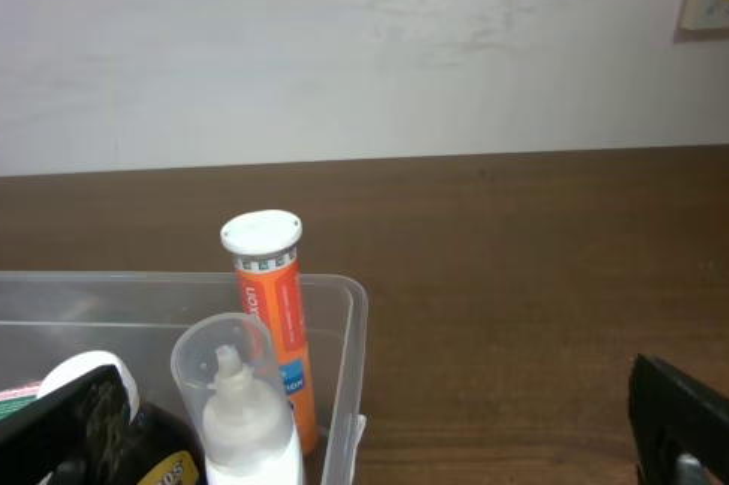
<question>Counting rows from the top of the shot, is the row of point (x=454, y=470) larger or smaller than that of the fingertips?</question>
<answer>larger</answer>
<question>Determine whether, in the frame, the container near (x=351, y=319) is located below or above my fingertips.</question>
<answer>above</answer>
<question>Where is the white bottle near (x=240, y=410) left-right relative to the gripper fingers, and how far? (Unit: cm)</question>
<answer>3.6 left</answer>
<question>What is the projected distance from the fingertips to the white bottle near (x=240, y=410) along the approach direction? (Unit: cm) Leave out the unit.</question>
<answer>3.8</answer>
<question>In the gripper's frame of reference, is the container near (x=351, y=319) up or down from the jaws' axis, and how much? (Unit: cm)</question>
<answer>6.4 down</answer>
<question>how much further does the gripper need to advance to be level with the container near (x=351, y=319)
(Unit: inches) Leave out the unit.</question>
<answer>4.3</answer>
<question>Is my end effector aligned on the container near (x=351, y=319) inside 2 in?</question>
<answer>no</answer>
